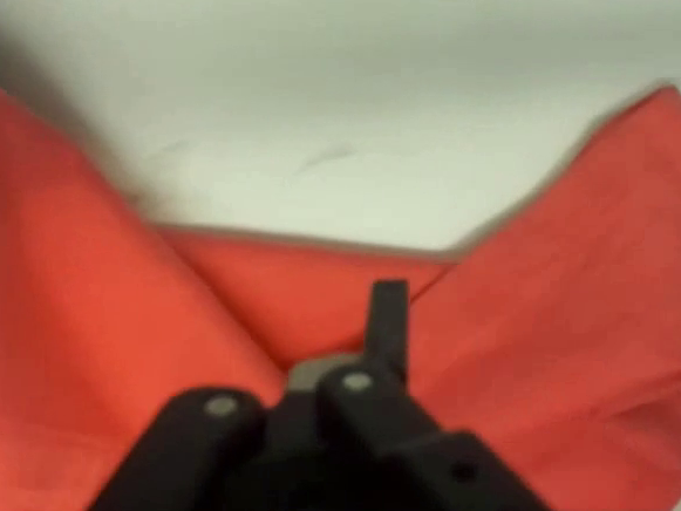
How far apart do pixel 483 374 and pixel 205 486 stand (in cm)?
16.9

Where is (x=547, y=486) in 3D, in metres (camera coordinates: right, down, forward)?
(0.064, 0.071, 0.262)

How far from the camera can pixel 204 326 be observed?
0.261 metres

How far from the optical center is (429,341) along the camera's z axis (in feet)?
0.865

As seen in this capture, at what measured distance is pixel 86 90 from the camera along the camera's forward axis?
0.265 meters

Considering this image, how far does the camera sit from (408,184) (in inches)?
10.72

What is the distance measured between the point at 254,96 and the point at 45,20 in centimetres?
6.5

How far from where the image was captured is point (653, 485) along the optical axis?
262 millimetres

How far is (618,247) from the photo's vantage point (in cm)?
26.3

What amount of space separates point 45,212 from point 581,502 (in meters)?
0.180

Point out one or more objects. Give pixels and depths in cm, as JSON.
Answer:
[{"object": "sweatshirt", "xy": [588, 265], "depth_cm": 26.4}]

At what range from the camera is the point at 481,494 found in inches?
3.62

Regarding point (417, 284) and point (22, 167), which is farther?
point (417, 284)

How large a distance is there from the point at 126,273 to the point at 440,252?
97mm

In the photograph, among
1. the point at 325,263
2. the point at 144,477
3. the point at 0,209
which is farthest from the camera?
the point at 325,263

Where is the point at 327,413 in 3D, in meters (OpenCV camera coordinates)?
(-0.002, 0.021, 0.117)

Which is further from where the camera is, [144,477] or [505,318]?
[505,318]

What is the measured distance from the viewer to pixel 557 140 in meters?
0.269
